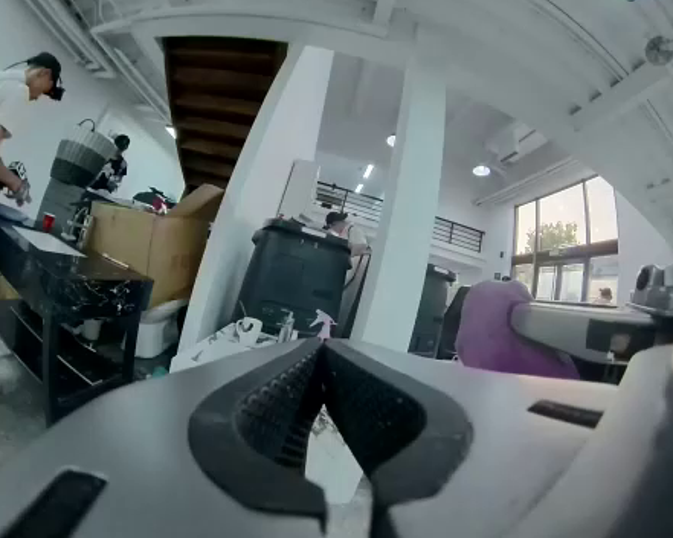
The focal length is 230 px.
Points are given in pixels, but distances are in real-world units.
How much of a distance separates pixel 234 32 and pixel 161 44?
3.000 ft

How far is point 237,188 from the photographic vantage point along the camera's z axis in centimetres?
116.1

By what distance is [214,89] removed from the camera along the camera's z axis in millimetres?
1739

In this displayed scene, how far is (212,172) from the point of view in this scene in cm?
248.7

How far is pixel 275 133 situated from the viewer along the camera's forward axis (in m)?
1.356

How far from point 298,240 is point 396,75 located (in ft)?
9.014

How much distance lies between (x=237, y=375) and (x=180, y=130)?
3087 mm

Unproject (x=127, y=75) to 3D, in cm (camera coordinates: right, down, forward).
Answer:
(-252.2, -222.3, 151.5)

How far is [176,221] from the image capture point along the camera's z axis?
3.259 ft

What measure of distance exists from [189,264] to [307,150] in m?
2.428

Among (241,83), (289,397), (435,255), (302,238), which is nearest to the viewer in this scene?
(289,397)

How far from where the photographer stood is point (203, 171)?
2482 mm

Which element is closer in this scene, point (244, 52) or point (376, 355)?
point (376, 355)

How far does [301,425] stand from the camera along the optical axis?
0.098 metres

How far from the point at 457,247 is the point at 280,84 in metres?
4.943

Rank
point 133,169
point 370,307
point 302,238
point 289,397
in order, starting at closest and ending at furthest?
point 289,397
point 370,307
point 302,238
point 133,169

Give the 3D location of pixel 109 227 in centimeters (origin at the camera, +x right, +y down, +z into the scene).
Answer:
(-116.1, -16.3, 86.0)

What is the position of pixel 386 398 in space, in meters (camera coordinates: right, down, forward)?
(0.017, 0.045, 0.076)

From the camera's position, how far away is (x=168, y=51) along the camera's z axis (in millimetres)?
1289

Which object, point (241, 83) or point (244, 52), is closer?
point (244, 52)

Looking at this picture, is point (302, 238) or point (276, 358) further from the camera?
point (302, 238)

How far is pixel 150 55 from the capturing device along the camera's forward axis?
130.4 centimetres

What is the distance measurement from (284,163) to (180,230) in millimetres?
1188
